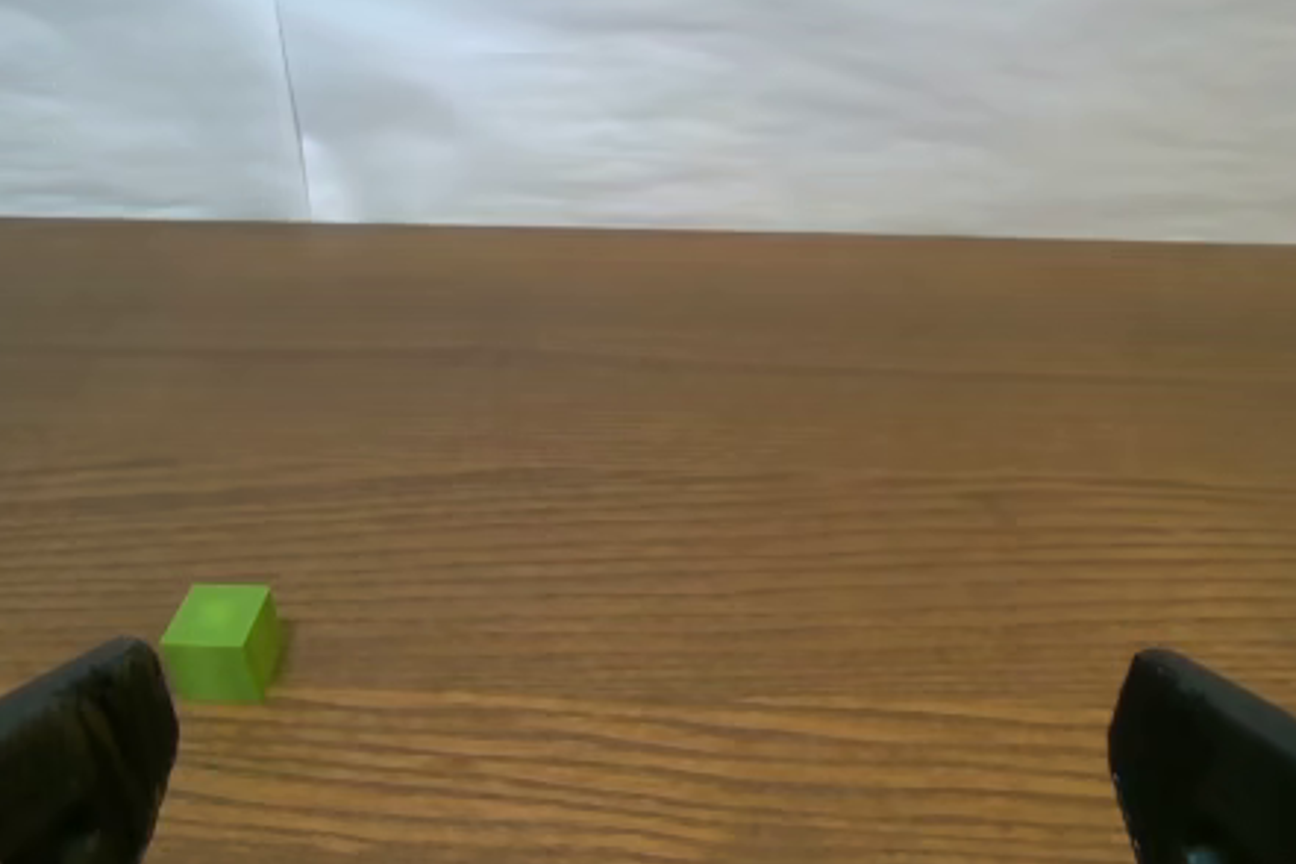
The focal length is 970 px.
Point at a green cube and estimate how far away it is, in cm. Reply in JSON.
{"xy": [218, 645], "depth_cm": 30.2}
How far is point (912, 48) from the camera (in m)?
0.576
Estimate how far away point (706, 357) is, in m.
0.505
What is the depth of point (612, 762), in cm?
29.6
